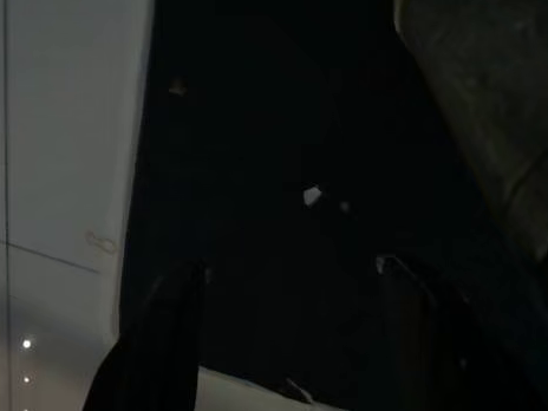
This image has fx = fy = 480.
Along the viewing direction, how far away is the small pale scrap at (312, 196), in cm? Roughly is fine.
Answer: The small pale scrap at (312, 196) sits about 55 centimetres away.
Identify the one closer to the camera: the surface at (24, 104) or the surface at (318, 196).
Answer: Should be the surface at (318, 196).
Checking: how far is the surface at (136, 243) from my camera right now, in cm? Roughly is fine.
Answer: Estimated at 68 centimetres.
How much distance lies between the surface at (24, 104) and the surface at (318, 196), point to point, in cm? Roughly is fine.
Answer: 42 centimetres or so.
